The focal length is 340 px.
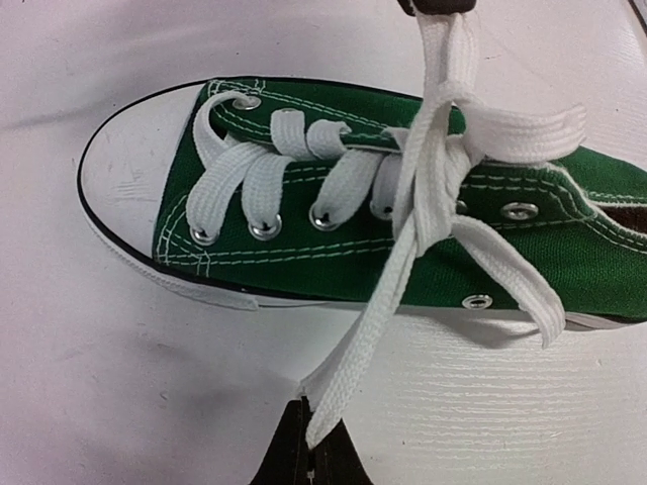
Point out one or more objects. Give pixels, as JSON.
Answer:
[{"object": "laces", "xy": [435, 172]}]

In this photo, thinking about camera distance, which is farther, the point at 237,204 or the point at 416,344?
the point at 416,344

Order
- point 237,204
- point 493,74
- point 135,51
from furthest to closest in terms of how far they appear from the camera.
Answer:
point 135,51, point 493,74, point 237,204

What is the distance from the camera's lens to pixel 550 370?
112 mm

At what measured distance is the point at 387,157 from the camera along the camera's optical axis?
81 millimetres

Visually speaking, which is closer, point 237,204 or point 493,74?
point 237,204

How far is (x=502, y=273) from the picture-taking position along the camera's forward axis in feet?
0.24

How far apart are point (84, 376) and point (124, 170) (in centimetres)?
11.0

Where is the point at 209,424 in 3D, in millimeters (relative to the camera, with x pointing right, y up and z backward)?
(-44, -79, -125)

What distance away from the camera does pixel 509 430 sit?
0.11 meters

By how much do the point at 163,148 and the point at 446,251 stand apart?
3.67 inches

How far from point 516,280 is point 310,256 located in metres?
0.05

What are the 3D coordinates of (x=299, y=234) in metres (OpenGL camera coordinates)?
(-0.004, 0.000, -0.093)

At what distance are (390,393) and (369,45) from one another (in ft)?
0.53

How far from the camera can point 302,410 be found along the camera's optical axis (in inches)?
3.23

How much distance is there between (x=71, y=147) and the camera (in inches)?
6.60

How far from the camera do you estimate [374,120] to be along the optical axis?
0.347 ft

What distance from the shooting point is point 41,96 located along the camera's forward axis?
0.19 metres
